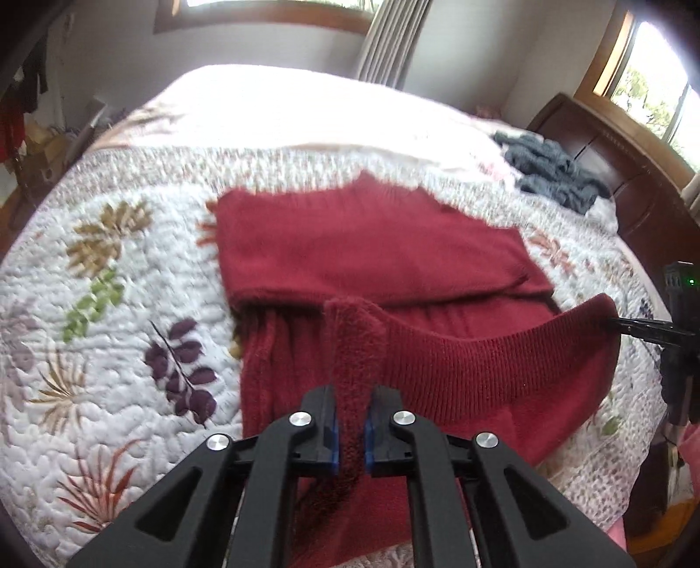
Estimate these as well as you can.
> Which object, the surface at 325,265 or the surface at 251,169, has more distance to the camera? Tell me briefly.
The surface at 251,169, I'd say.
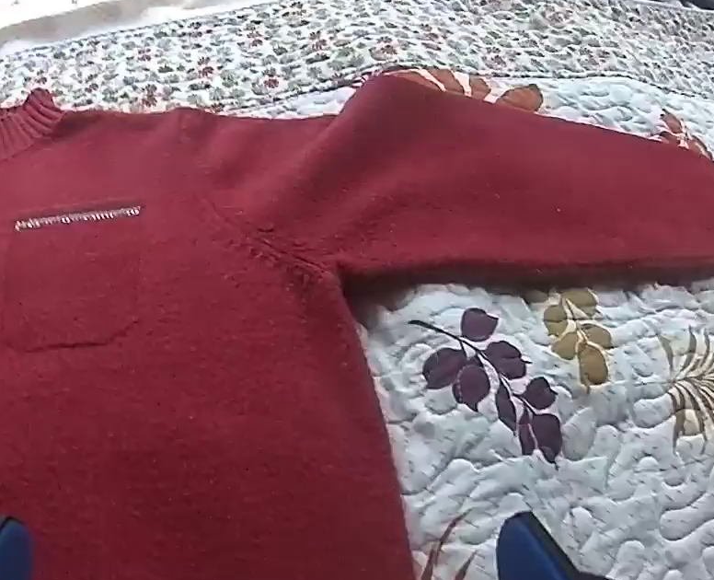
> Which object, the surface at 349,43 or the surface at 249,454, has more distance to the camera? Tell me briefly.
The surface at 349,43, I'd say.
